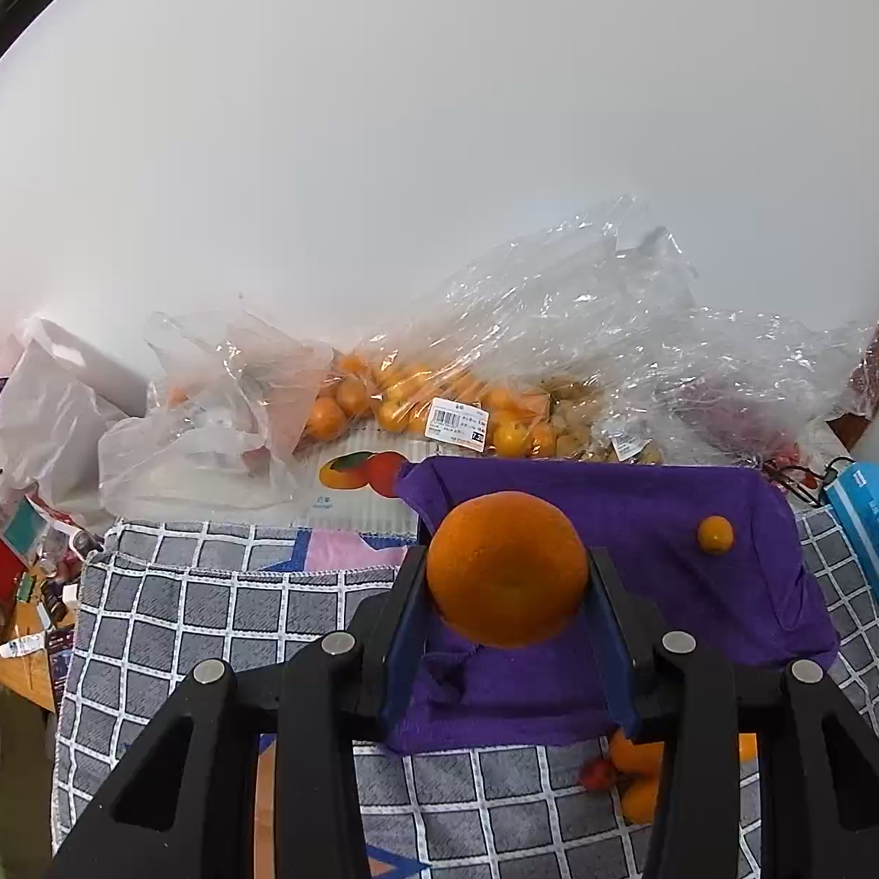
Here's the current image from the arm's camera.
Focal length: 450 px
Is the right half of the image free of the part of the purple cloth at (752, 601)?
no

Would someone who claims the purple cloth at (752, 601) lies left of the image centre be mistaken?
yes

